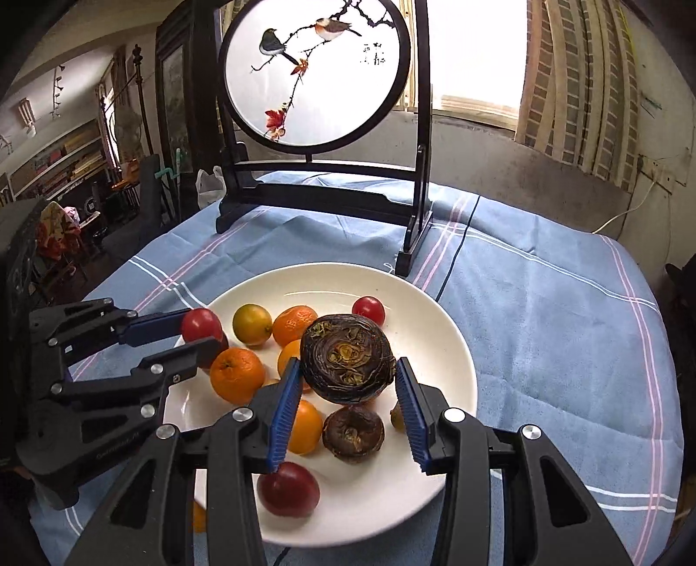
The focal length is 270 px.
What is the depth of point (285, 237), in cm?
39.0
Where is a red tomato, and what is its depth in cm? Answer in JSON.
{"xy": [368, 307], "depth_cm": 23.4}
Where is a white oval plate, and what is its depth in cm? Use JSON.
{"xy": [366, 498], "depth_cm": 13.7}
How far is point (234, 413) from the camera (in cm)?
7.2
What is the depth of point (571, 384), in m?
0.184
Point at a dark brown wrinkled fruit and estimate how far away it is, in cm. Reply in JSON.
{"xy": [353, 433], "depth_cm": 15.8}
